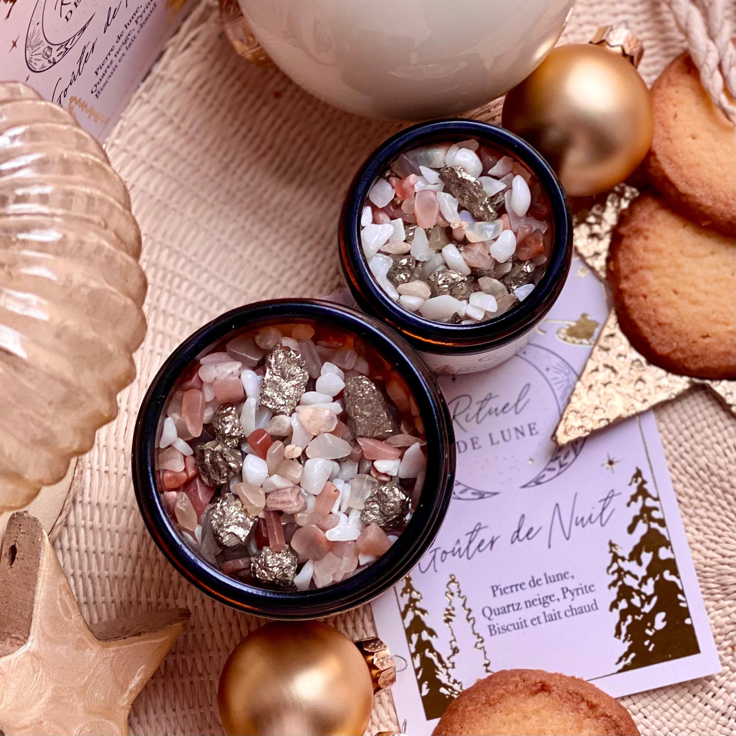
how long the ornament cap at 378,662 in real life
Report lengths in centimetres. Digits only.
1.4
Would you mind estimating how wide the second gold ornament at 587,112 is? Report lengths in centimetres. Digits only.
4.0
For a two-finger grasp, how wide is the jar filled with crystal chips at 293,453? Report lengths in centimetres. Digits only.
7.7
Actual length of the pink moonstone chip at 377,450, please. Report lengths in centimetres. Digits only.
1.0
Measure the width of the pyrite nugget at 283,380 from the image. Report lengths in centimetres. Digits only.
1.1
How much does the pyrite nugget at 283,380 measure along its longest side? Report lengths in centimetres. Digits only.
1.6
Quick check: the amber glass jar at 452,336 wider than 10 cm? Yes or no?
No.
